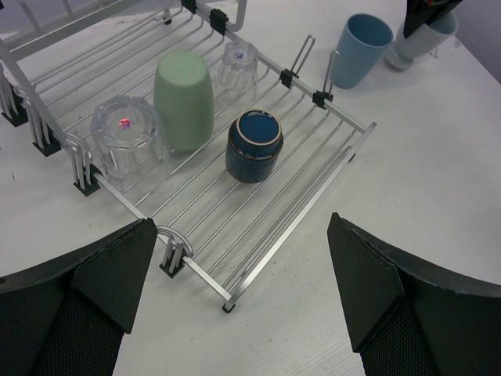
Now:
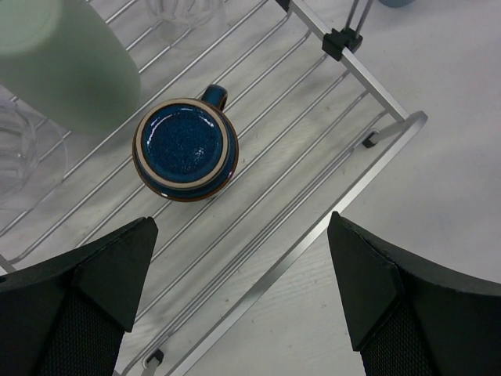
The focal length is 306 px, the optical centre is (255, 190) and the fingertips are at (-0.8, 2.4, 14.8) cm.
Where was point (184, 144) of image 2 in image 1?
[262, 126]
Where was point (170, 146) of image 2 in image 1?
[254, 128]
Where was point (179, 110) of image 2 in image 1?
[257, 112]
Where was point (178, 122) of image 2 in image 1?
[258, 118]
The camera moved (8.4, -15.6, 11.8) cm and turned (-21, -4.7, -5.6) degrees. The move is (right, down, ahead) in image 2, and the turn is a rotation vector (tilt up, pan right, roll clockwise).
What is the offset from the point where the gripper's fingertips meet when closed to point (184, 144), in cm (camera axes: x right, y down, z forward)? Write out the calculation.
Same point in image 1: (262, 126)
Lens distortion: small
Corrected for the turn = (262, 126) rotated by (21, 4.7, 5.6) degrees = (304, -6)
Parallax in y = -6 - 144 = -150 px
Pixels from centre = -6 - 190 = -196 px
Depth = (focal length * move down - pixels from centre * move ahead) / parallax = (306 * (-15.6) - (-196) * 11.8) / (-150) = (-4773.6 - (-2312.8)) / (-150) = -2460.8 / (-150) = 16.4 cm
Right of the camera = (x - centre x) * depth / focal length = (184 - 255) * 16.4 / 306 = -3.8 cm
Down from the camera = (y - centre y) * depth / focal length = (144 - 190) * 16.4 / 306 = -2.5 cm
Offset = (right, down, depth) - fingertips = (-3.8, -2.5, 16.4) - (-0.8, 2.4, 14.8) = (-3.0, -4.9, 1.6) cm
Between the fingers? no
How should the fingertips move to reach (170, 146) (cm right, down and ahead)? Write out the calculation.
Same point in image 1: (254, 128)
Lens distortion: small
Corrected for the turn = (254, 128) rotated by (21, 4.7, 5.6) degrees = (295, -3)
Parallax in y = -3 - 146 = -149 px
Pixels from centre = -3 - 190 = -193 px
Depth = (focal length * move down - pixels from centre * move ahead) / parallax = (306 * (-15.6) - (-193) * 11.8) / (-149) = (-4773.6 - (-2277.4)) / (-149) = -2496.2 / (-149) = 16.8 cm
Right of the camera = (x - centre x) * depth / focal length = (170 - 255) * 16.8 / 306 = -4.7 cm
Down from the camera = (y - centre y) * depth / focal length = (146 - 190) * 16.8 / 306 = -2.4 cm
Offset = (right, down, depth) - fingertips = (-4.7, -2.4, 16.8) - (-0.8, 2.4, 14.8) = (-3.9, -4.8, 2.0) cm
Between the fingers? no
